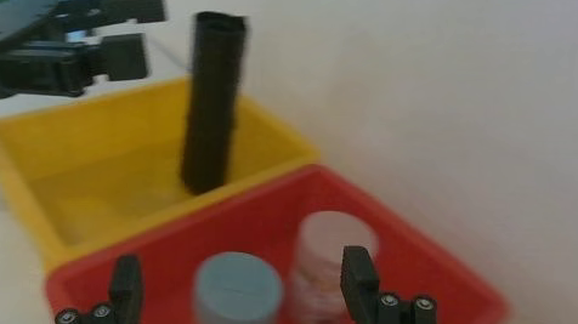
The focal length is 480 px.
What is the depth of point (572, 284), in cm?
32.1
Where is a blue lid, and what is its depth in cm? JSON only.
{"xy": [236, 295], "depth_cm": 26.9}
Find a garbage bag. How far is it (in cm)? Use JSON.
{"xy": [213, 103], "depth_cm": 38.1}
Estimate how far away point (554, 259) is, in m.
0.327
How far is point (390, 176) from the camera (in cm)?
42.1
